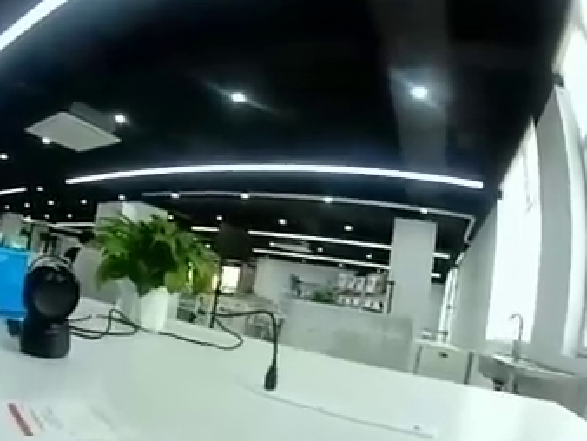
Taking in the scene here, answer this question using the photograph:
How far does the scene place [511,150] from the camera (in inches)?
133.83

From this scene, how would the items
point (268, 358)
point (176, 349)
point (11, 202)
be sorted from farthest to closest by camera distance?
1. point (11, 202)
2. point (268, 358)
3. point (176, 349)

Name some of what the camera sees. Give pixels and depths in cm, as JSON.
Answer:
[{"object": "leafy green potted plant", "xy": [150, 252], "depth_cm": 88.6}]

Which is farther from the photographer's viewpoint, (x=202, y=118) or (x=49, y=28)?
(x=202, y=118)

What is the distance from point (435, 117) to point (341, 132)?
1021 mm

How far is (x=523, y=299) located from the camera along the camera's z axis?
267.6cm

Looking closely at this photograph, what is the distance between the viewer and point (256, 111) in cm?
369.0

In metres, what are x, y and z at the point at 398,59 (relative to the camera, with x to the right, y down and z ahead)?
(0.892, -1.346, 2.742)

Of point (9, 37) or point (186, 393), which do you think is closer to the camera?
point (186, 393)

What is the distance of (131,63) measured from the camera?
2998 mm

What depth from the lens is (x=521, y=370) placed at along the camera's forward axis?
51.32 inches

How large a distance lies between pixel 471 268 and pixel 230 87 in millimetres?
4133

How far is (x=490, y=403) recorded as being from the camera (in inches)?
25.81

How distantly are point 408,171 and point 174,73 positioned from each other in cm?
273.0

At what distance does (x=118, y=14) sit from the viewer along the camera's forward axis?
2.403 metres

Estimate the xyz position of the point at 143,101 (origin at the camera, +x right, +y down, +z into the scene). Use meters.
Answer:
(-1.510, -1.345, 3.567)

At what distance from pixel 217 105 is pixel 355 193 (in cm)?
234.1

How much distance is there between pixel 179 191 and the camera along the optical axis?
536.8 cm
